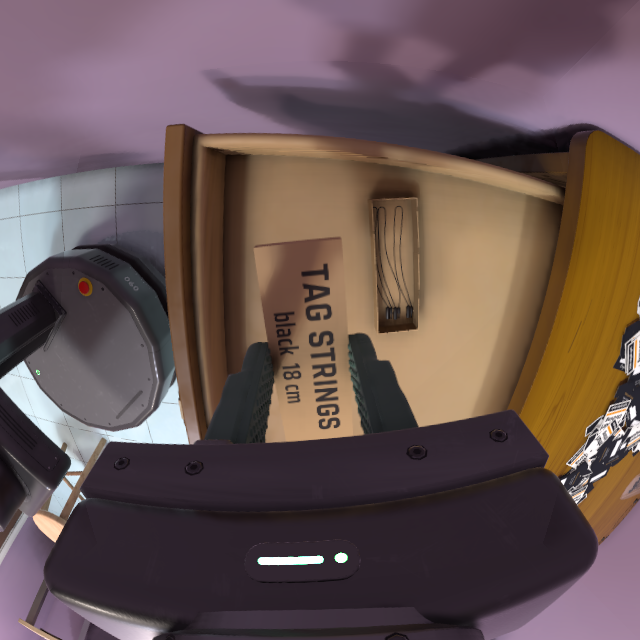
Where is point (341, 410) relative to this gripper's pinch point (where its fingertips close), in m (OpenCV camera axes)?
(0.016, 0.030, 0.007)

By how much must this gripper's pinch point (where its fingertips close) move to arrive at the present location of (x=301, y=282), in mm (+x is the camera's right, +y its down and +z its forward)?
(-3, -34, -19)

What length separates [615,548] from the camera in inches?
14.40

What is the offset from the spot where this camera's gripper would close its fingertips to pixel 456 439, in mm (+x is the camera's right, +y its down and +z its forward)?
(36, 10, -95)

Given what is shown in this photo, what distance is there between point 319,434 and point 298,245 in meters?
0.10

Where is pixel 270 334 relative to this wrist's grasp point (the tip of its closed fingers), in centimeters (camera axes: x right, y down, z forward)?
(-1.8, -1.1, -1.0)

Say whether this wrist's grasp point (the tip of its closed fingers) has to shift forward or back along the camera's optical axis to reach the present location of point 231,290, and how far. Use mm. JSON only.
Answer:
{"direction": "forward", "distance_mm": 107}

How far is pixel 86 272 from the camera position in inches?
25.88

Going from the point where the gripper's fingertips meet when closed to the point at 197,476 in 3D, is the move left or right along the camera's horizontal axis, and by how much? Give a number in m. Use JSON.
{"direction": "left", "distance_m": 0.022}

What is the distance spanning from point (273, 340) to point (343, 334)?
0.108 ft

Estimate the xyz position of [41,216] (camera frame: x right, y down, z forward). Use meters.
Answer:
(-0.963, -0.358, 0.814)

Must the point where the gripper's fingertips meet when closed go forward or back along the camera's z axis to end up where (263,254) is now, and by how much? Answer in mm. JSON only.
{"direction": "back", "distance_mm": 25}

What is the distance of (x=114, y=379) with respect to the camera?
30.32 inches

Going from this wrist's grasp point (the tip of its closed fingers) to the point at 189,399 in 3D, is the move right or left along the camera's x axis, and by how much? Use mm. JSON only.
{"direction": "left", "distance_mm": 92}

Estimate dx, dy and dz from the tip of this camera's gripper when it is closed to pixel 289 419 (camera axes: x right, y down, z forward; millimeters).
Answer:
(-12, 36, 9)

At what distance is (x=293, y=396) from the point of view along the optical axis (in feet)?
0.54

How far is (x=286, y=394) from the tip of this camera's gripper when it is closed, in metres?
0.02

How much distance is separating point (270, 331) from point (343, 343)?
0.04 meters

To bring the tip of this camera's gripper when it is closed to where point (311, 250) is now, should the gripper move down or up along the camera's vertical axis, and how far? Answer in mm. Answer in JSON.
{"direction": "up", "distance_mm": 47}

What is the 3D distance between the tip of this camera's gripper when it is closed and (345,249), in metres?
0.12
